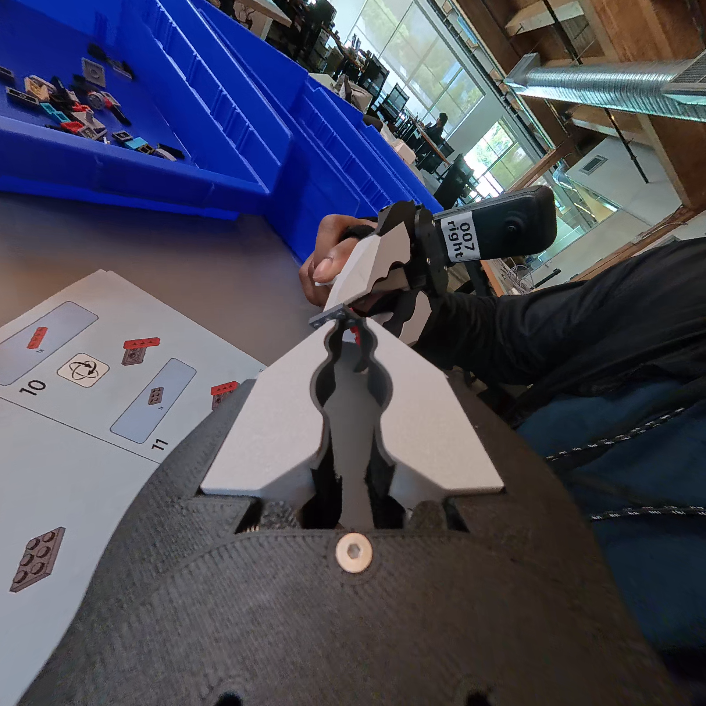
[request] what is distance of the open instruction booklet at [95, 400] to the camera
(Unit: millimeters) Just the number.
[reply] 153
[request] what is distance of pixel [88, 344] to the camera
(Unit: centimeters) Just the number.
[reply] 16
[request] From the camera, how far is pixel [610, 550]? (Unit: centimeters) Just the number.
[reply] 24
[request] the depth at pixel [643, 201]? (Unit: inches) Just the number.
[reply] 189
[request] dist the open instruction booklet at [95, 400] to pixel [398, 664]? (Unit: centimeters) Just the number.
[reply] 18
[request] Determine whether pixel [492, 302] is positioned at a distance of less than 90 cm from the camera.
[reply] Yes
